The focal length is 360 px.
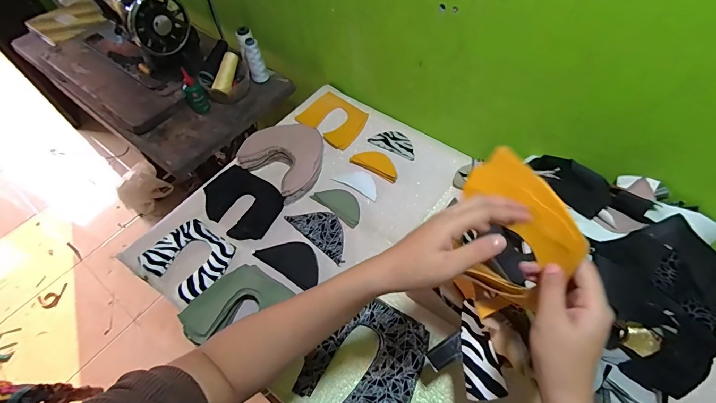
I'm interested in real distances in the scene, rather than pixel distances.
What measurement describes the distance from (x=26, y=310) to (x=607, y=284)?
6.038 feet

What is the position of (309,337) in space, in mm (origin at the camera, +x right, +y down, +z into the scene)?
(-46, 129, 345)

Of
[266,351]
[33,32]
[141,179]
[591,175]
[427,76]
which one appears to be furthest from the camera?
[141,179]

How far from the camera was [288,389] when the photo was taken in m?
0.56

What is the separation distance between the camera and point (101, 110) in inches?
36.06

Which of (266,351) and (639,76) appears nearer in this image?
(266,351)

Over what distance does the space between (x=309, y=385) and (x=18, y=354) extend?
138.6cm

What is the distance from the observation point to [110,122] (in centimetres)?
92.0

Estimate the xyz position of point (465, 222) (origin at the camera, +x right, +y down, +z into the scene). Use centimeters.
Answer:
(9.1, 1.8, 31.1)

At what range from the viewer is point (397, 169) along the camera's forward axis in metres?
0.78

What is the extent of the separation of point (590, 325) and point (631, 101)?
0.40 m

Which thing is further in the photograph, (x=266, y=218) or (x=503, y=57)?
(x=266, y=218)

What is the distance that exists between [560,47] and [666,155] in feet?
0.76

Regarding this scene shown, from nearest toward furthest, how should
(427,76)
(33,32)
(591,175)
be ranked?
(591,175) → (427,76) → (33,32)

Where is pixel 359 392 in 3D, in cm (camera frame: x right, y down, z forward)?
(0.3, 28.1, 53.7)

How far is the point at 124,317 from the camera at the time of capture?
4.456 ft

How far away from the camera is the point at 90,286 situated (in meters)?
1.43

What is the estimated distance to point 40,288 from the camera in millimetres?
1428

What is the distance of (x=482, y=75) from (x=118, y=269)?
149.3 centimetres

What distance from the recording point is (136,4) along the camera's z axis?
0.77m

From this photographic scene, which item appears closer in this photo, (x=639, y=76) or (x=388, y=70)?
(x=639, y=76)

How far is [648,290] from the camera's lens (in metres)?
0.46

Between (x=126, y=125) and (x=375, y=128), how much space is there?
1.949 ft
